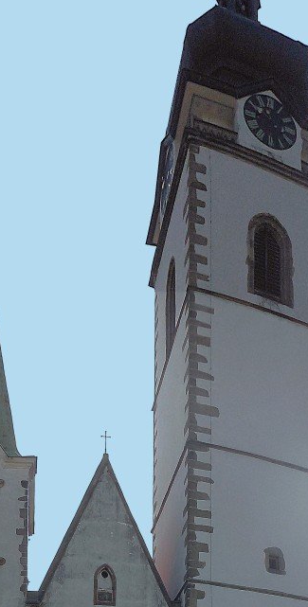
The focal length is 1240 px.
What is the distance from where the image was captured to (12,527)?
3079 centimetres

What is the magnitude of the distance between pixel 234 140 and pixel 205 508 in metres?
10.1

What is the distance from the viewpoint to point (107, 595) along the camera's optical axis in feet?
97.9

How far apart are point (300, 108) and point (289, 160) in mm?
1910

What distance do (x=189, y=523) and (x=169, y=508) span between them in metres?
3.71

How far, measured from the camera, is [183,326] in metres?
32.5

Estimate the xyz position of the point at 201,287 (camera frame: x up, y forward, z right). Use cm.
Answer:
(40, 3188, 121)

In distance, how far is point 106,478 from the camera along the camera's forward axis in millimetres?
31170

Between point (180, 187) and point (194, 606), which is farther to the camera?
point (180, 187)

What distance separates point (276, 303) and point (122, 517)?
7.15 metres

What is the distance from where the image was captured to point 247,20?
36.1 m

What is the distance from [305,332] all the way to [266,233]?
2.89 meters

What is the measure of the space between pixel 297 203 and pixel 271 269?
211 centimetres

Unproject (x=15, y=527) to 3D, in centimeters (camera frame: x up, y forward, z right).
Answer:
(-564, 3077, -348)

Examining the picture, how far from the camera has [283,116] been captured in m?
34.9

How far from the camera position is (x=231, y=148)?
109 ft

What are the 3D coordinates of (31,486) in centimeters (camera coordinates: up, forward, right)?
(-490, 3291, -327)

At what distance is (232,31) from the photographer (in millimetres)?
35300

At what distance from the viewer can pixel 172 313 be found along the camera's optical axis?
35089 millimetres

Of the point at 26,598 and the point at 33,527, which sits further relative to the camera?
the point at 33,527
